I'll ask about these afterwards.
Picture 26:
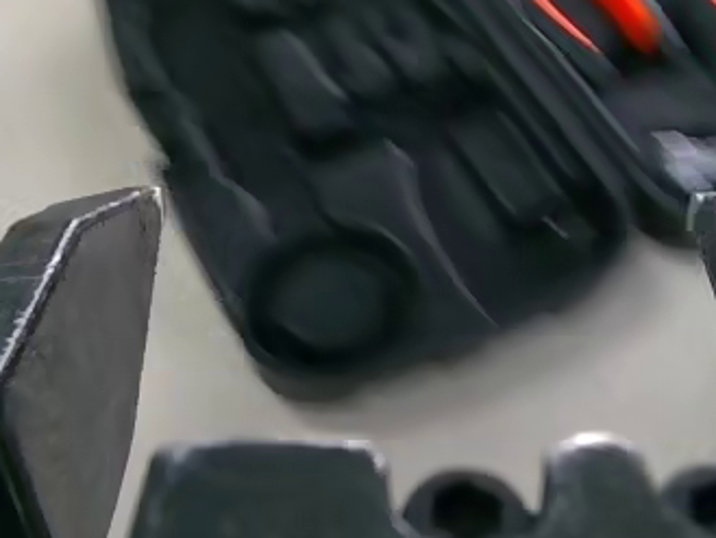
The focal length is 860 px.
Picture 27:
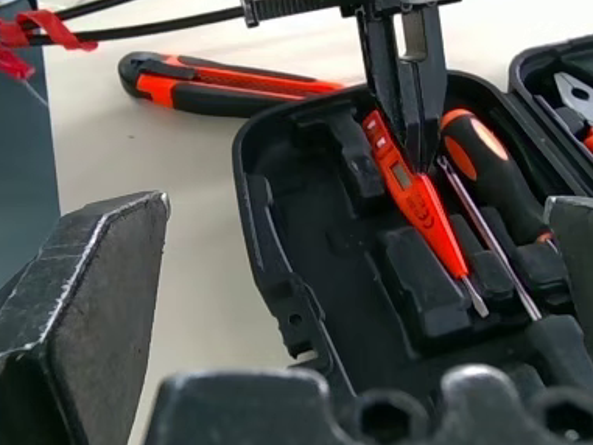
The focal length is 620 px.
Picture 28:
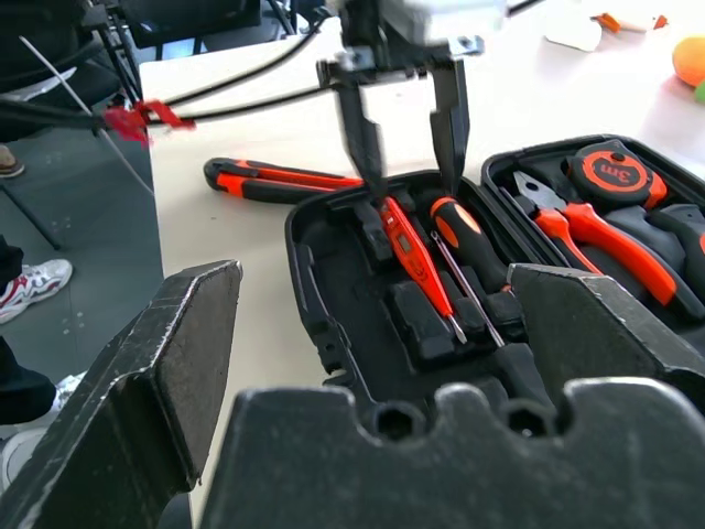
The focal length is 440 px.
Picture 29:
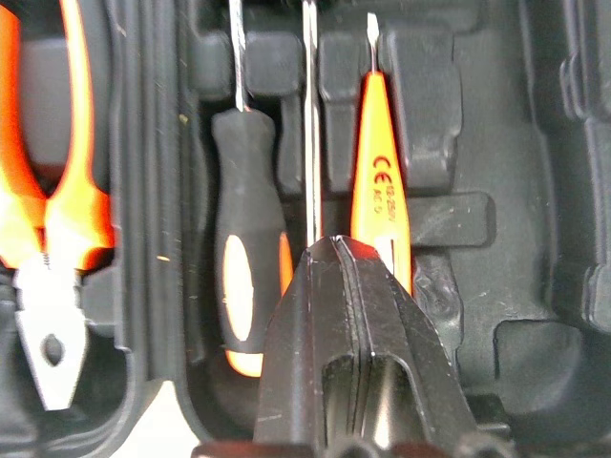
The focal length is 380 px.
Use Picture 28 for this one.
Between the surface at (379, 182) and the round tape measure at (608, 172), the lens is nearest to the surface at (379, 182).
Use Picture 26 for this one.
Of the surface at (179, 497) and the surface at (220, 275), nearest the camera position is the surface at (179, 497).
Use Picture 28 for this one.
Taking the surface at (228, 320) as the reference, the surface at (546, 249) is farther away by 17cm.
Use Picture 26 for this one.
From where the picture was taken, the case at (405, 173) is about 31cm away.
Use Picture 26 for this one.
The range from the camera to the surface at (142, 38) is 35cm.
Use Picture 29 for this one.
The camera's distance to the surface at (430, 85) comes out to 11cm.
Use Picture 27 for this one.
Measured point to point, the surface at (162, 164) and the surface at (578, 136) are 21cm apart.
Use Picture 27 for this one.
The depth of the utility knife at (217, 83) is 34cm.
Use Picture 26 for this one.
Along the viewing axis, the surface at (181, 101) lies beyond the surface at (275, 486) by 27cm.
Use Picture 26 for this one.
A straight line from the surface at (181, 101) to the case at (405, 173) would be 9cm long.
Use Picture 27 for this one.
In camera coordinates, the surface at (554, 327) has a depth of 23cm.
